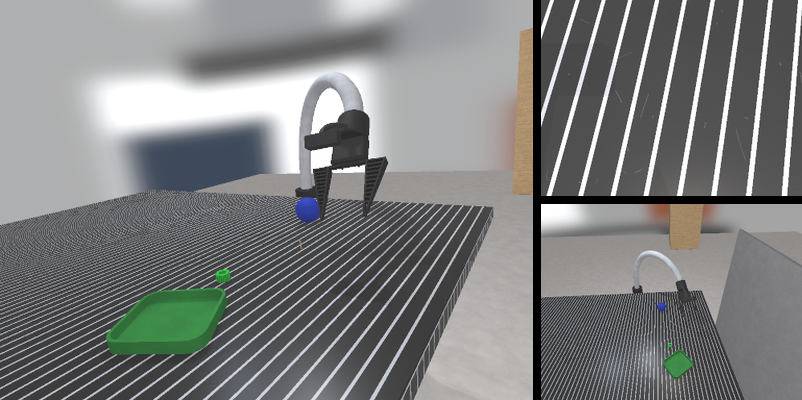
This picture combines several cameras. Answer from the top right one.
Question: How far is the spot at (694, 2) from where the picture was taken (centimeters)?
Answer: Around 25 cm

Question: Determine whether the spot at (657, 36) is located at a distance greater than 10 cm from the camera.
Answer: Yes

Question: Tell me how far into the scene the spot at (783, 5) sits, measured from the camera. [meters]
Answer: Around 0.25 m

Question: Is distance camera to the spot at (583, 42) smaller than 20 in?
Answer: Yes

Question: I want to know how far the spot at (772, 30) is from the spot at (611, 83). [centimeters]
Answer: Around 12 cm

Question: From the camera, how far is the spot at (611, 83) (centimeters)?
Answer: Around 22 cm

